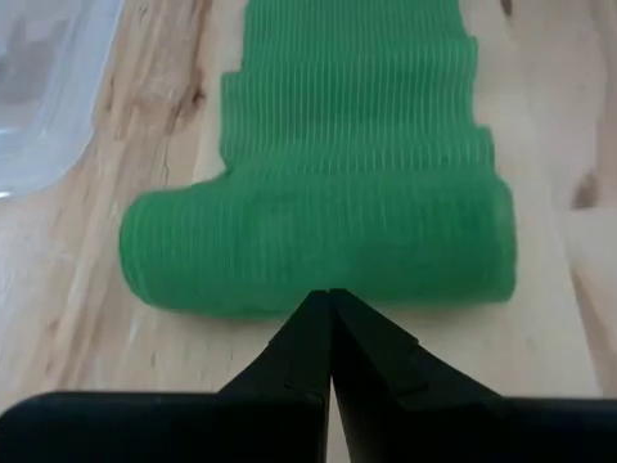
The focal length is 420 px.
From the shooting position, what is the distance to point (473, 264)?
0.113 metres

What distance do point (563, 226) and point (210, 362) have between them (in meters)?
0.124

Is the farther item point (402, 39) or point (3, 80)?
point (3, 80)

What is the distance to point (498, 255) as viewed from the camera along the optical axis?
11.2 cm

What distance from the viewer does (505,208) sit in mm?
113

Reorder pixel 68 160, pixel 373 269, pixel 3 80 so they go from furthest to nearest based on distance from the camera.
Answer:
pixel 3 80 > pixel 68 160 > pixel 373 269

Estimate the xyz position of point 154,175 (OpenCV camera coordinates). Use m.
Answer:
(-0.066, -0.024, 0.175)

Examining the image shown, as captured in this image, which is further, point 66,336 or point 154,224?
point 66,336

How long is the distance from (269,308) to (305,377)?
66mm

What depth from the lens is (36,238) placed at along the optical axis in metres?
0.169

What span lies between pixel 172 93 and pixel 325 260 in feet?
0.425

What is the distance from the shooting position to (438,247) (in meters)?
0.112

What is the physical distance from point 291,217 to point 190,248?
0.031 metres

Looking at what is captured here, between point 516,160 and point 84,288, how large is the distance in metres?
0.168

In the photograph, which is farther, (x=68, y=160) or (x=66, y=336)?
(x=68, y=160)

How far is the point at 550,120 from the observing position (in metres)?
0.160

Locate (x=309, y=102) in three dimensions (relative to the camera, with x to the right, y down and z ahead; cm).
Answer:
(0.0, -5.2, 17.0)

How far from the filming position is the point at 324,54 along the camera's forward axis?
17.9cm

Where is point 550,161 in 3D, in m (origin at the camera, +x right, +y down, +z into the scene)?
(0.085, -0.025, 0.153)

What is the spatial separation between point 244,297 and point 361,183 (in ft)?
0.157

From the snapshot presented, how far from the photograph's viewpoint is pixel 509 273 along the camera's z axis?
0.115 metres

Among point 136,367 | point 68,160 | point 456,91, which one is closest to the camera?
point 136,367

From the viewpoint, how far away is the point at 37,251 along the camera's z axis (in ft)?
0.543
